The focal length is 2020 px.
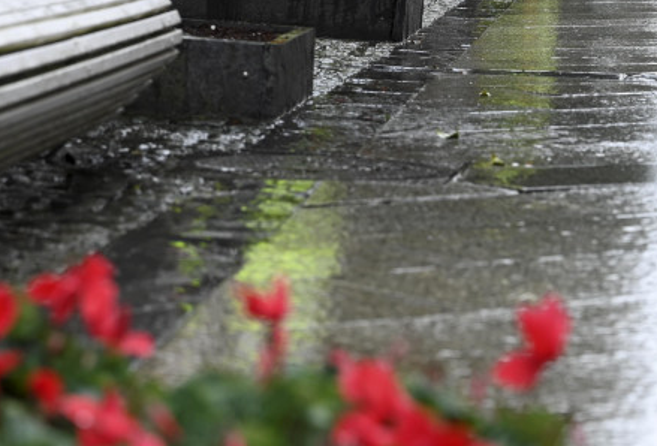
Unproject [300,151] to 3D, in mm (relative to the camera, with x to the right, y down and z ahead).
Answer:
(-76, -190, 5399)

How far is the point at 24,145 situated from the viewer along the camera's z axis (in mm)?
4018

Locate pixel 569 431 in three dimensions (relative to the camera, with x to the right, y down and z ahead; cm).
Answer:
(32, 28, 271)

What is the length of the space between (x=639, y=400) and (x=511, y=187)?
6.37 feet

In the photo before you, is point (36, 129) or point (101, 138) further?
point (101, 138)

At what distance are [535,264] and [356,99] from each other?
9.20 feet

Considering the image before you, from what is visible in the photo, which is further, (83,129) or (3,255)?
(83,129)

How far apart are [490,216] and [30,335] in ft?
8.16

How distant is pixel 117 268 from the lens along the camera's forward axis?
147 inches

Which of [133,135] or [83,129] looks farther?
[133,135]

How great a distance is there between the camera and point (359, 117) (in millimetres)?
6191

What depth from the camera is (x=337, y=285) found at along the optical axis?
368 centimetres

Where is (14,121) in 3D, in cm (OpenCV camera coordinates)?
(-57, -18, 368)

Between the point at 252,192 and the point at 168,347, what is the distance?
61.9 inches

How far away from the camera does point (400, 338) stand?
129 inches

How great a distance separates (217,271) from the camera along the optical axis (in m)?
3.78

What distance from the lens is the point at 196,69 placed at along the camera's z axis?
19.8 ft

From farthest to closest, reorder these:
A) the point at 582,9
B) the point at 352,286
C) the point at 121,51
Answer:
the point at 582,9 → the point at 121,51 → the point at 352,286

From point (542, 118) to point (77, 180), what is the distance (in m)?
2.00

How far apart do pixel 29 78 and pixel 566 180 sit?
1769mm

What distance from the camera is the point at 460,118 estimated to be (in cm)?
625

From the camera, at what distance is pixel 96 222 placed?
4279mm

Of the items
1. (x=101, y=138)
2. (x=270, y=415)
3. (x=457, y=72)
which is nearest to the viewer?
(x=270, y=415)
